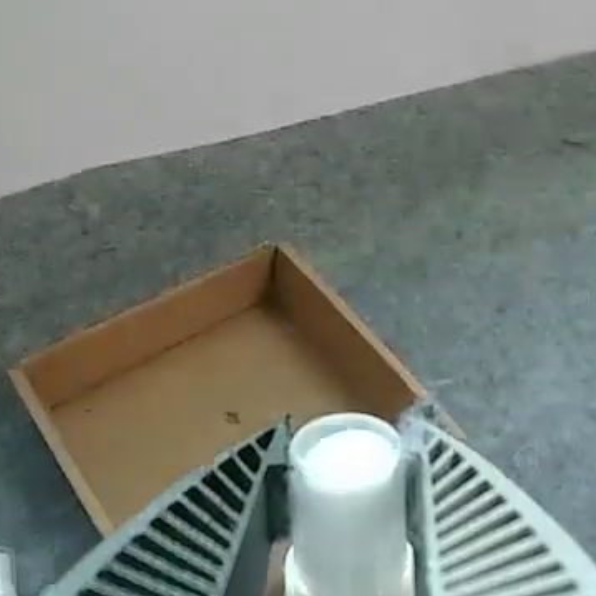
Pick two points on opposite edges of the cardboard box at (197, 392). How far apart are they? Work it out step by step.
Actual span ≈ 15.3 cm
Opposite edges: (57, 457), (357, 319)
Apparent span = √((357 - 57)² + (457 - 319)²) = 330 px
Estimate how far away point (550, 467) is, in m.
0.376
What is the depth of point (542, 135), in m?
0.544
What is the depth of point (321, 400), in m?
0.390
